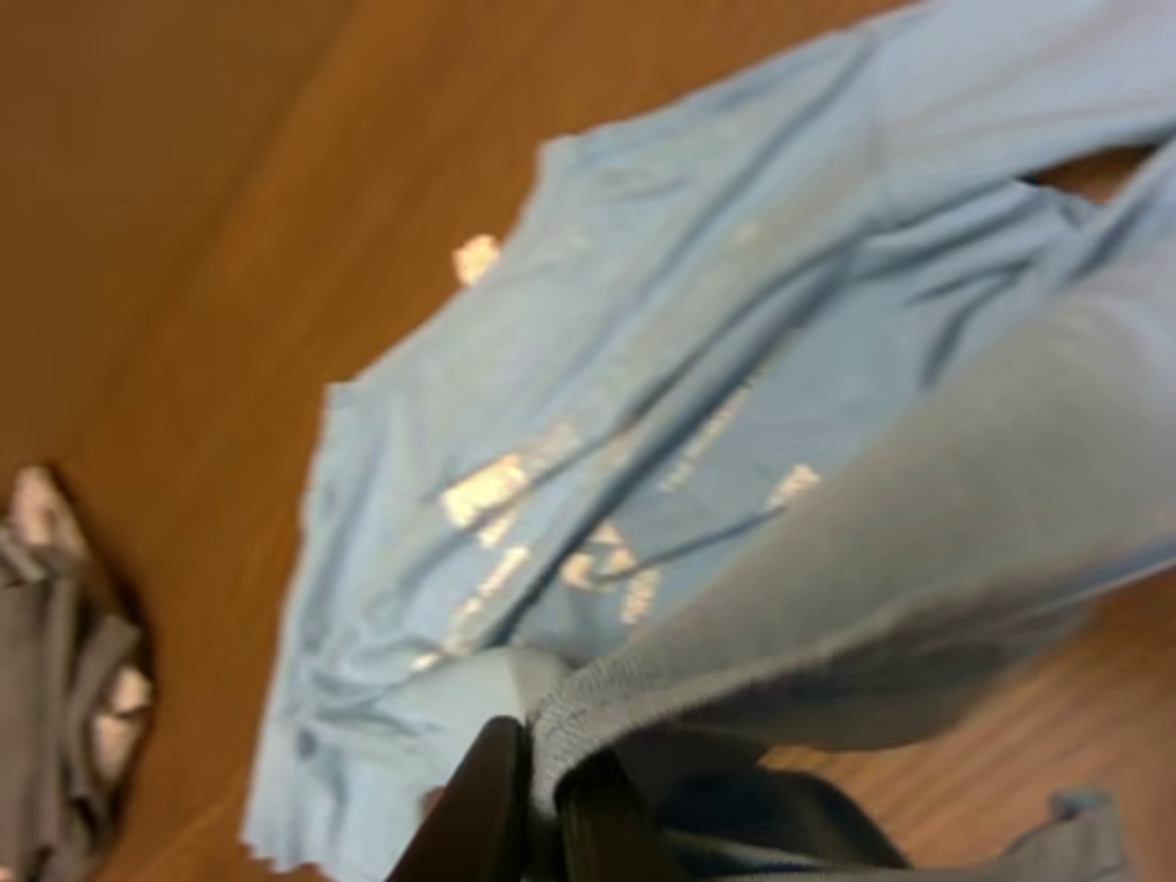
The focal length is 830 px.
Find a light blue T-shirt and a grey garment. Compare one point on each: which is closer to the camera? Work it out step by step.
Light blue T-shirt: pixel (787, 242), depth ≈ 37.0 cm
Grey garment: pixel (19, 649), depth ≈ 66.1 cm
Compare the depths: 37.0 < 66.1
Closer to the camera: light blue T-shirt
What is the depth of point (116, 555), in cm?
72.0
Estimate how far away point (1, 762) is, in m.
0.679
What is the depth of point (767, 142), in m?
0.395
